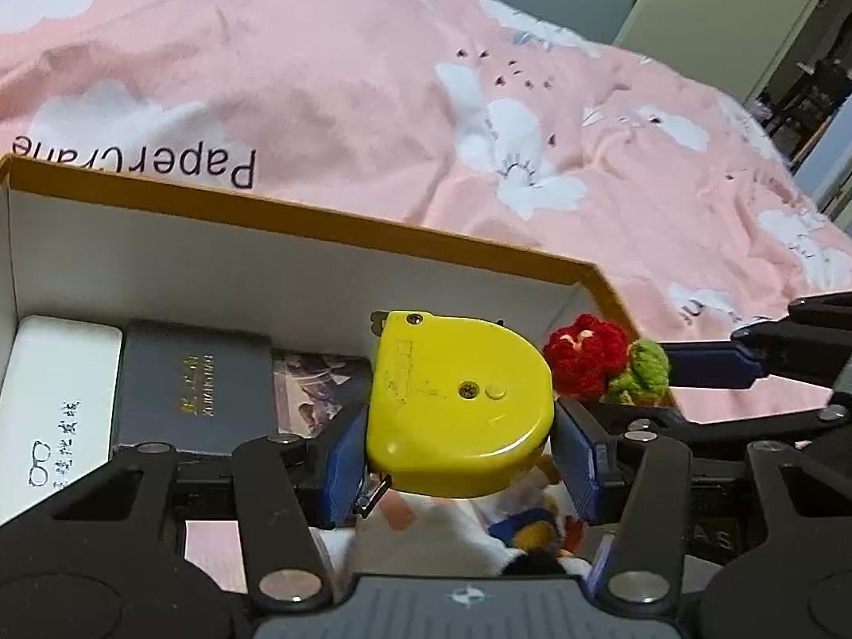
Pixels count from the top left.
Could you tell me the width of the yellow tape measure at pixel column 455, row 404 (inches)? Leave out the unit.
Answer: 1.8
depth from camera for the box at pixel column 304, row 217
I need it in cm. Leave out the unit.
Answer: 24.4
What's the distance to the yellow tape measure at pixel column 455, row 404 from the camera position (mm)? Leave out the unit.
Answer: 142
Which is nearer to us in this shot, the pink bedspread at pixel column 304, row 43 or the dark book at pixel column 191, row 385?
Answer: dark book
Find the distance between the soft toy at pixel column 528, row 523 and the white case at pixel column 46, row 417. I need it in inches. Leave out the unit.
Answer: 8.3
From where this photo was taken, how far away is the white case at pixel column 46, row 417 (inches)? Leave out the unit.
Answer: 7.6
